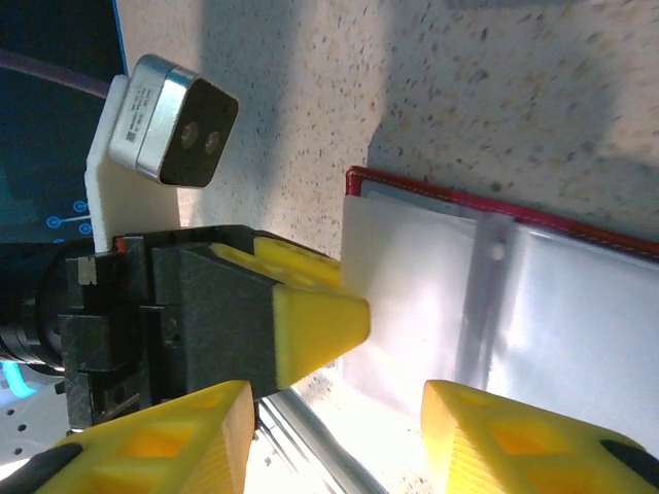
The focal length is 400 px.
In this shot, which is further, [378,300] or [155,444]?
[378,300]

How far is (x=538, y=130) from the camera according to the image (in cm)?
12.0

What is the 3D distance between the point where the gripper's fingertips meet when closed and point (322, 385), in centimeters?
18.7

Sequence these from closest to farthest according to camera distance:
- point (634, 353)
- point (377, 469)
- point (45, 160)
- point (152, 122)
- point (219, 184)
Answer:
1. point (634, 353)
2. point (152, 122)
3. point (377, 469)
4. point (219, 184)
5. point (45, 160)

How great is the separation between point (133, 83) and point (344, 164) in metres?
0.10

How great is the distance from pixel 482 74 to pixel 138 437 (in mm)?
137

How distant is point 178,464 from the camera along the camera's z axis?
0.06 meters

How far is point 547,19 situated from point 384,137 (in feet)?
0.24

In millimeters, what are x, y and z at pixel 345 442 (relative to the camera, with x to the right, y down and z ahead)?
(9, 125, 263)

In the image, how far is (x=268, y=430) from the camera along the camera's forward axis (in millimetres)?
386

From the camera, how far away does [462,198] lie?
0.14 metres

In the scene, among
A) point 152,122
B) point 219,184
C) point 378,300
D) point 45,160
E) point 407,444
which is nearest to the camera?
point 152,122

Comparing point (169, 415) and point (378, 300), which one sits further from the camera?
point (378, 300)

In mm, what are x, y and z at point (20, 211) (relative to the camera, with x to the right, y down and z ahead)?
(-459, -59, 589)

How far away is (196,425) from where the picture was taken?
0.07 meters

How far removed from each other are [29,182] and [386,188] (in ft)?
2.06

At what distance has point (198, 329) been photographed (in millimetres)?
136

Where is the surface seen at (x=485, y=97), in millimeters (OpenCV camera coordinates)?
(51, -51, 131)

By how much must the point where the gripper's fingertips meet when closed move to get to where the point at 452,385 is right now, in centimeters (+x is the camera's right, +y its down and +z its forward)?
(2.4, -0.6, -0.8)

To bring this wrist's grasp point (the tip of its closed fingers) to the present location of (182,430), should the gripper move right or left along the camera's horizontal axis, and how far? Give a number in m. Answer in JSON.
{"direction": "left", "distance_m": 0.027}

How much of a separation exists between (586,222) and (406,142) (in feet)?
0.24

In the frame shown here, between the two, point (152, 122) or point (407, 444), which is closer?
point (152, 122)

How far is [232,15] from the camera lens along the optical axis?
26.1 cm

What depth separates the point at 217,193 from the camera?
0.35 metres

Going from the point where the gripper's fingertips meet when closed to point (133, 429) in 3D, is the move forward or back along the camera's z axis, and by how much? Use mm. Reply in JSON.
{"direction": "back", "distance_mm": 24}

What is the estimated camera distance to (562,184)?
118 millimetres

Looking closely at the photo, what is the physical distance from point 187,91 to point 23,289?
4.24 inches
